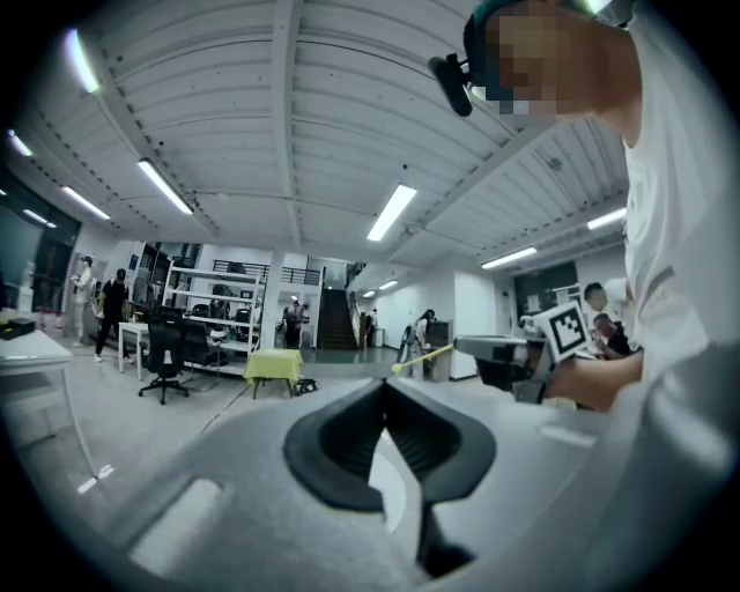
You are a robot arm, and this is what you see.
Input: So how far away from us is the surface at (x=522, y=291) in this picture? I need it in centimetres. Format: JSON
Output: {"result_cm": 430.5}
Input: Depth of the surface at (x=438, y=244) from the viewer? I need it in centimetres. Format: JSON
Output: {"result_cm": 358.8}
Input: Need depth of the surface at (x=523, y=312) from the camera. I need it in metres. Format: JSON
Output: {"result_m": 4.229}
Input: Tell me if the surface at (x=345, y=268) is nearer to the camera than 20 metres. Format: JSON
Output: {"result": true}
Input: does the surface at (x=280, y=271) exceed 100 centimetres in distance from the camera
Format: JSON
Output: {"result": true}
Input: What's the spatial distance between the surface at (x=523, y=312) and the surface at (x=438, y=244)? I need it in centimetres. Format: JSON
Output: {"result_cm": 345.3}
